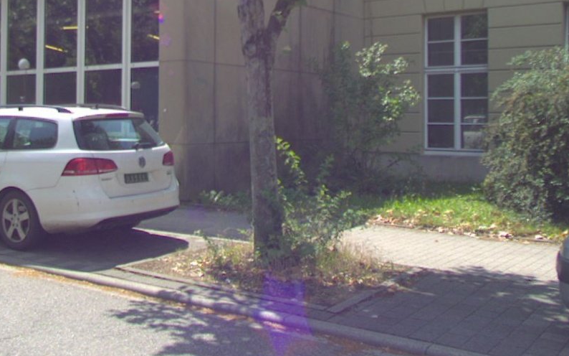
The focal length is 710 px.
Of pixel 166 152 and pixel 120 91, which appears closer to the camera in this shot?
pixel 166 152

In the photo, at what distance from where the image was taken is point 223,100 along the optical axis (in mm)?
11339

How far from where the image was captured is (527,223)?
8827 millimetres

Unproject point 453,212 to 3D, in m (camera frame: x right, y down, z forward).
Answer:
(2.09, 0.40, 9.61)

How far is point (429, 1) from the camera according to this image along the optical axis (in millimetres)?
14817

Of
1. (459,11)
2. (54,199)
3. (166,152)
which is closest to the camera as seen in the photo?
(54,199)

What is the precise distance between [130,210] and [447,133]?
12190 mm

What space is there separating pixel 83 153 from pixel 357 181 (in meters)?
5.71

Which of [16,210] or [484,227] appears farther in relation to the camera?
[484,227]

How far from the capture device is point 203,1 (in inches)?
425

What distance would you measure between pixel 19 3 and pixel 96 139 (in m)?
11.8

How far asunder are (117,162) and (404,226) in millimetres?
3812

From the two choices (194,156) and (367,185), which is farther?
(367,185)

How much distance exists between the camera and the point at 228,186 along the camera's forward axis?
11609 mm

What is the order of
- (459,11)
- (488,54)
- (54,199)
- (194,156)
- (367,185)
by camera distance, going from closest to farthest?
(54,199)
(194,156)
(367,185)
(459,11)
(488,54)

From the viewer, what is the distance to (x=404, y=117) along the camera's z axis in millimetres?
11362

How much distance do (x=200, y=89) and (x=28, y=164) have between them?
13.7 feet

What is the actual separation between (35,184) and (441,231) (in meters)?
4.73

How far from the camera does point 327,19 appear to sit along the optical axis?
14.1 meters

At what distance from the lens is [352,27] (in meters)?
15.1

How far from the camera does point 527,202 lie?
31.0ft

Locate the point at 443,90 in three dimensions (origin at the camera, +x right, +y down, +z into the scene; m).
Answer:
(3.70, -2.05, 17.71)

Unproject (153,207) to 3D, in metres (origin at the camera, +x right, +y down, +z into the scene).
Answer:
(-1.36, 0.31, 7.37)
